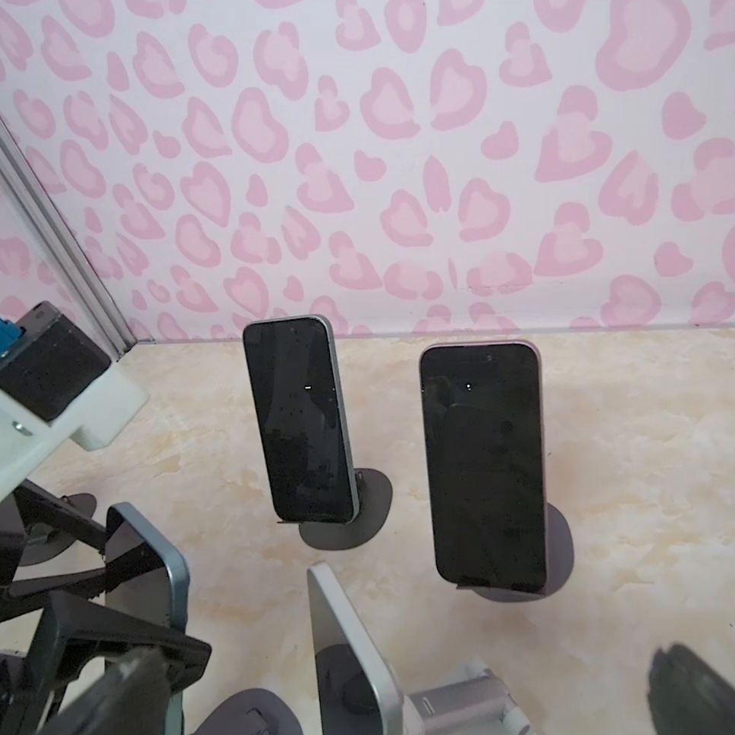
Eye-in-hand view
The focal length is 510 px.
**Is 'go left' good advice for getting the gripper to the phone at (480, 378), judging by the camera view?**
no

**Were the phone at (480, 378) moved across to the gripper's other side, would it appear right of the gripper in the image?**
no

